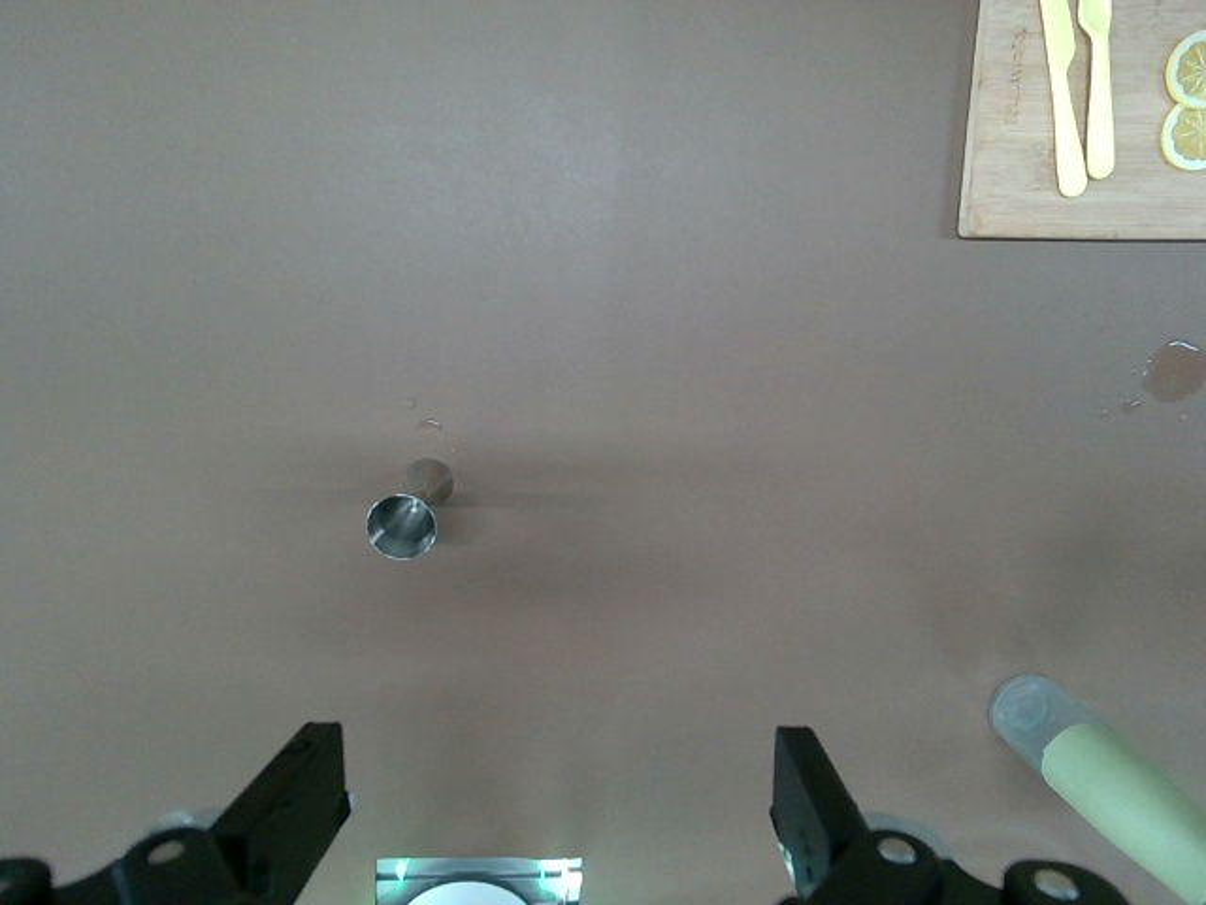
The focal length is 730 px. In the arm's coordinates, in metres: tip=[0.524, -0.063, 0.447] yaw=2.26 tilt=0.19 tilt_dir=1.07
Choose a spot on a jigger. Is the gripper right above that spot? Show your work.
Jigger: pixel (400, 519)
Spot straight below the gripper: (555, 392)
Error right in the image ≈ -0.112 m
Error up in the image ≈ -0.068 m
Image right, in the arm's axes = (cos(yaw), sin(yaw)) = (cos(2.26), sin(2.26)) = (-0.636, 0.772)
Image up, in the arm's axes = (-sin(yaw), cos(yaw)) = (-0.772, -0.636)
Move = error right × image right + error up × image up = -0.112 × (-0.636, 0.772) + (-0.068) × (-0.772, -0.636) = (0.124, -0.043) m
Goal = tip + move = (0.524, -0.063) + (0.124, -0.043) = (0.648, -0.106) m
Length of the move = √(0.124² + (-0.043)²) = 0.131 m
Lined up (within 0.02 m)? 0.131 ≥ 0.02, so no
